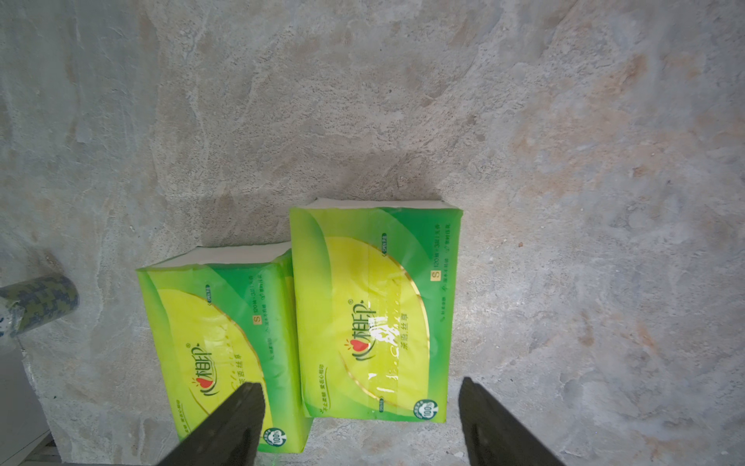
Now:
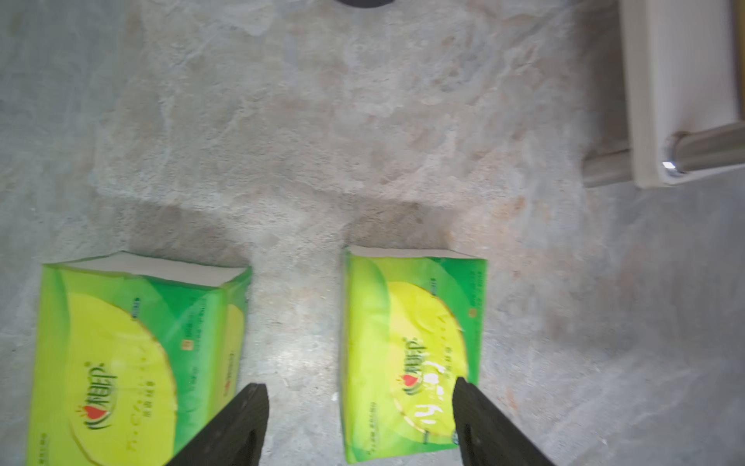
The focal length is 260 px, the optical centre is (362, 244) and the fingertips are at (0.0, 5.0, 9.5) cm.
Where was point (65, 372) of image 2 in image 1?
[176, 353]
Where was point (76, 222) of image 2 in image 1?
[161, 230]
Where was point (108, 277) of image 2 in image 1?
[181, 270]
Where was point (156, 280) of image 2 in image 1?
[218, 266]
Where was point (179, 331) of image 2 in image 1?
[247, 309]
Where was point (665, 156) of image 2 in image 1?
out of view
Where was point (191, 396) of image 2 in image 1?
[272, 364]
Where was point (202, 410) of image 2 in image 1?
[285, 374]
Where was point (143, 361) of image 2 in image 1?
[227, 338]
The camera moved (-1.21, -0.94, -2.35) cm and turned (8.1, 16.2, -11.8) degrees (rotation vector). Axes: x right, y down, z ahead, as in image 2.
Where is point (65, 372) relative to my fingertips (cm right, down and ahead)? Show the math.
In image 1: (176, 353)
Lens distortion: small
Without the rotation = (176, 353) rotated by (-8.1, -16.2, 11.8) degrees = (-27, 378)
Disparity in x = -27 − 65 = -92 px
Pixels from centre = -27 − 362 = -389 px
Depth = (focal length × move right − pixels from centre × move ahead) / disparity = (260 × (-1.21) − (-389) × (-2.35)) / (-92) = (-314.6 − 914.15) / (-92) = -1228.75 / (-92) = 13.4 cm
Right of the camera ≈ -15.4 cm
Down from the camera ≈ 6.1 cm
From the fingertips = (right, down, depth) − fingertips = (-15.4, 6.1, 13.4) − (0.0, 5.0, 9.5) = (-15.4, 1.1, 3.9) cm
Is that point where the fingertips would close? no
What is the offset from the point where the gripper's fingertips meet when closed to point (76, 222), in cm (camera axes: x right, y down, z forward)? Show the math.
In image 1: (161, 230)
Lens distortion: small
Without the rotation = (161, 230) rotated by (-8.1, -16.2, 11.8) degrees = (16, 205)
Disparity in x = 16 − 76 = -60 px
Pixels from centre = 16 − 362 = -346 px
Depth = (focal length × move right − pixels from centre × move ahead) / disparity = (260 × (-1.21) − (-346) × (-2.35)) / (-60) = (-314.6 − 813.1) / (-60) = -1127.7 / (-60) = 18.8 cm
Right of the camera = (x − centre x) × depth / focal length = (76 − 362) × 18.8 / 260 = -20.7 cm
Down from the camera = (y − centre y) × depth / focal length = (222 − 244) × 18.8 / 260 = -1.6 cm
From the fingertips = (right, down, depth) − fingertips = (-20.7, -1.6, 18.8) − (0.0, 5.0, 9.5) = (-20.7, -6.6, 9.3) cm
Is that point where the fingertips would close? no
